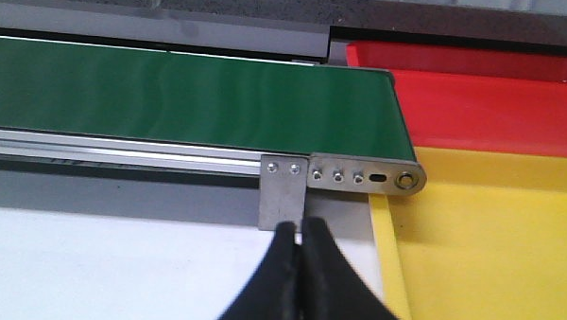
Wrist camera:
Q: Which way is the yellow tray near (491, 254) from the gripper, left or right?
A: right
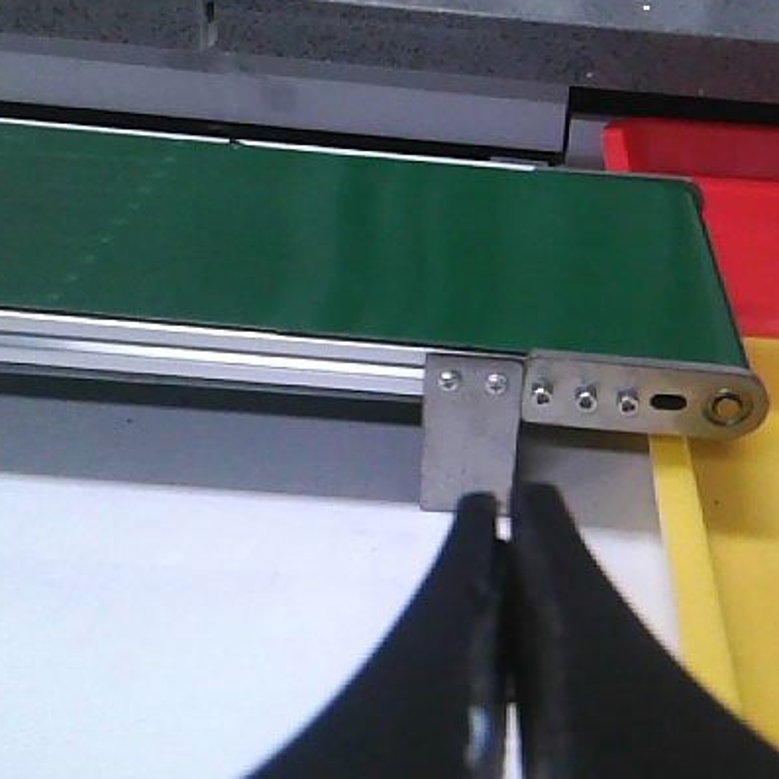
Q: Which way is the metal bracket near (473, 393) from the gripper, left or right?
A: left
